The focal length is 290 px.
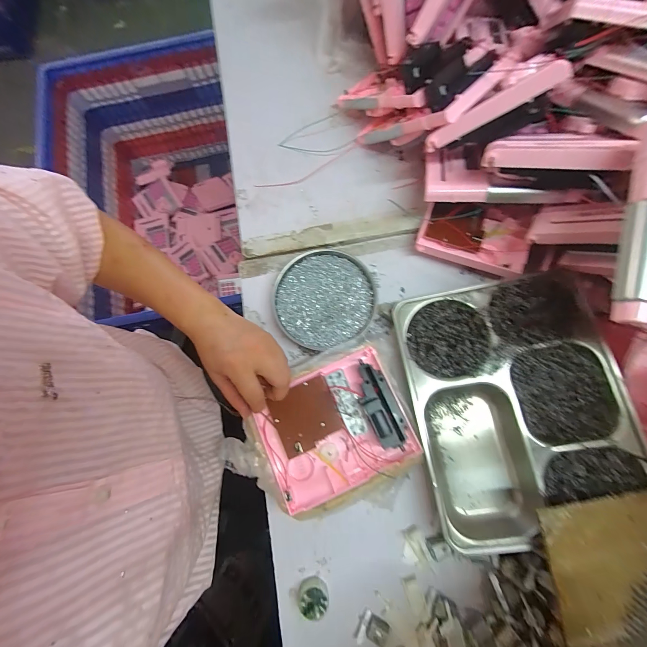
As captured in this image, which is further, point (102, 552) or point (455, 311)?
point (455, 311)

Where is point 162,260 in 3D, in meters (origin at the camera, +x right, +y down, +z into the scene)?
(-0.197, -0.077, 0.360)

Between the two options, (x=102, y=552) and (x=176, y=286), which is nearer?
(x=102, y=552)

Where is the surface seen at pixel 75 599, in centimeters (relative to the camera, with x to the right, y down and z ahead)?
(-15.1, 16.8, 18.0)

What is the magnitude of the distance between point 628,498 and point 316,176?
0.522 meters

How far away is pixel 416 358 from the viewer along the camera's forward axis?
1.185 ft

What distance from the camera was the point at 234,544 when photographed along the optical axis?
0.856m

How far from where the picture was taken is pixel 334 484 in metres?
0.333

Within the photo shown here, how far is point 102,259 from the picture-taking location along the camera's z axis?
0.336m

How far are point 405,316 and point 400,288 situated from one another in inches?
2.24

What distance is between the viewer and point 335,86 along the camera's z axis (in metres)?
0.482

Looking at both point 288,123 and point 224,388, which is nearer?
point 224,388

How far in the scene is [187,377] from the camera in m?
0.394

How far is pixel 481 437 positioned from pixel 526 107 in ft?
1.183

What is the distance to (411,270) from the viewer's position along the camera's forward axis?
41.6 centimetres

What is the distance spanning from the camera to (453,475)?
35.5 centimetres

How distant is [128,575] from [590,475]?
421 mm

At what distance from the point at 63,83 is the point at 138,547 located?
4.136 feet

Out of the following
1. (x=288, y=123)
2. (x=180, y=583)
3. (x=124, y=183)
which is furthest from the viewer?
(x=124, y=183)

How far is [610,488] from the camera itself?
0.295 meters

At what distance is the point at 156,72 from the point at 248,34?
1.996 ft

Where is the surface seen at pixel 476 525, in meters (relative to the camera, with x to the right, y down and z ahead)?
(0.168, 0.221, 0.324)

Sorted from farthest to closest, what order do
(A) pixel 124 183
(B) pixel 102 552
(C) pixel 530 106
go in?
(A) pixel 124 183 > (C) pixel 530 106 > (B) pixel 102 552
